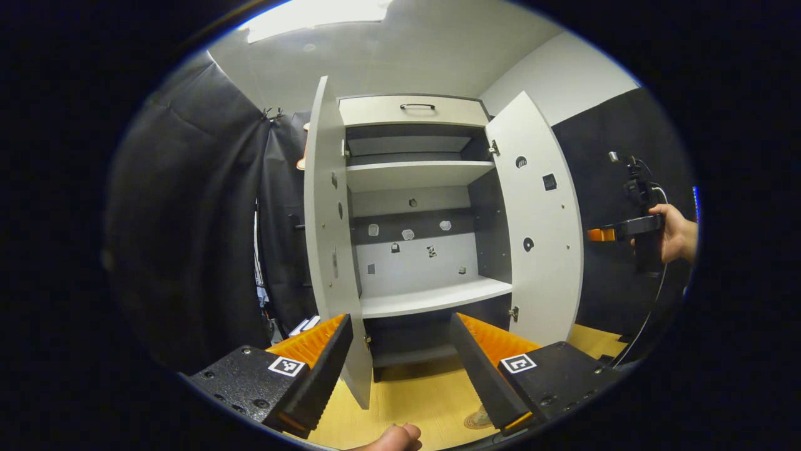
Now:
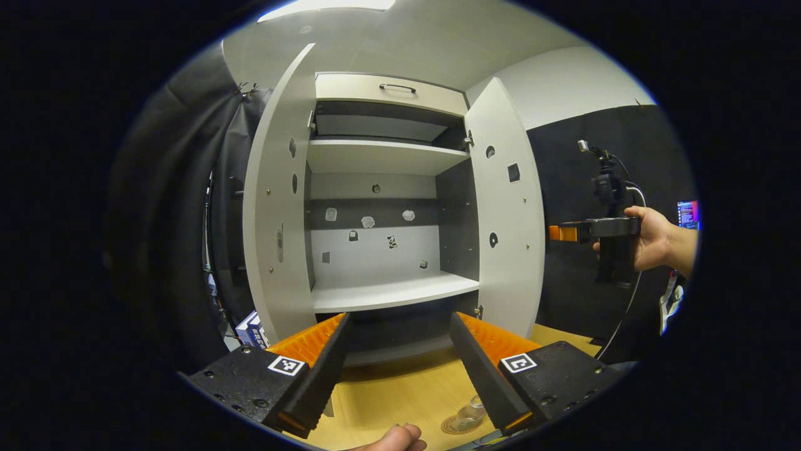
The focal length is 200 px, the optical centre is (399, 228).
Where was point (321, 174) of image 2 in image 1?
[360, 193]
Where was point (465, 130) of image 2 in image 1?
[488, 140]
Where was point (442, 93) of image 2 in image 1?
[460, 105]
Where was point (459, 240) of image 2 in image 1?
[493, 246]
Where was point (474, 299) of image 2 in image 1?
[509, 301]
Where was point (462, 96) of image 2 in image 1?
[479, 104]
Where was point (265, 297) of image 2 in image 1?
[327, 308]
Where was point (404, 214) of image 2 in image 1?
[441, 225]
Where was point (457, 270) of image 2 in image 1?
[493, 274]
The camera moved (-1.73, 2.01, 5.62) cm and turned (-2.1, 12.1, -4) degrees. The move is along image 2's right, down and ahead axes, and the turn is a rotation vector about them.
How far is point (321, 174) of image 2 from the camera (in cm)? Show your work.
Same point in image 1: (360, 193)
Lens distortion: too large to triangulate
Depth ≈ 66.5 cm
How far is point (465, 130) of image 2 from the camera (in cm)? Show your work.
Same point in image 1: (488, 140)
Lens distortion: too large to triangulate
Depth ≈ 55.5 cm
